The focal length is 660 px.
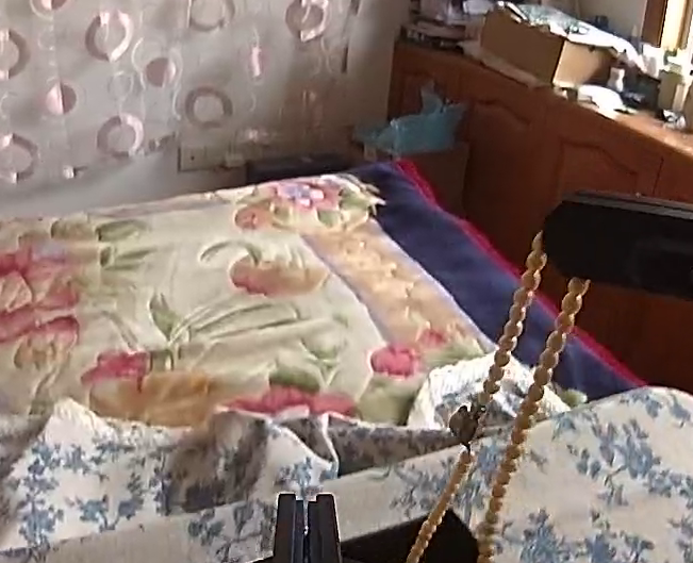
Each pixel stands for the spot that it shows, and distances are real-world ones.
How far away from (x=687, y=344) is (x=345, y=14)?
1.434 m

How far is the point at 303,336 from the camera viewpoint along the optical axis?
95.3cm

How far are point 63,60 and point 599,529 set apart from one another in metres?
1.863

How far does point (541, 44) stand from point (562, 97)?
0.175 m

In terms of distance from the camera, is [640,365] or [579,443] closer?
[579,443]

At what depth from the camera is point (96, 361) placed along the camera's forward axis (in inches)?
33.38

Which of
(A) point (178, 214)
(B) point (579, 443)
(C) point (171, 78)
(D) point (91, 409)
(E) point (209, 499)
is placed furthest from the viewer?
(C) point (171, 78)

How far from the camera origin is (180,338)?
0.924 m

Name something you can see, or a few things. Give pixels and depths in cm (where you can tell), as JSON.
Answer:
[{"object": "floral quilt", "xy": [51, 319], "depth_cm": 93.1}, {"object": "pearl necklace", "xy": [514, 447]}]

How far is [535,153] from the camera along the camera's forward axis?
1710mm

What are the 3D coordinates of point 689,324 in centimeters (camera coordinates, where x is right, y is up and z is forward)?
(78.6, -8.0, 135.4)

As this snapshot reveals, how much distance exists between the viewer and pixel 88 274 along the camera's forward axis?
1056mm

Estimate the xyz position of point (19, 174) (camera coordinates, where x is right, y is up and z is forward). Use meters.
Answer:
(-0.979, 0.347, 1.794)

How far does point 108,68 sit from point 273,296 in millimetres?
1160

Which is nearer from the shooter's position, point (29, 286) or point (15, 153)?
point (29, 286)

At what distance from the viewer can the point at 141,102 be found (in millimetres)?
1889

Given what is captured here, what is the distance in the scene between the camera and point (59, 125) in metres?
1.794

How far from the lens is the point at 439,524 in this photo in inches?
10.04
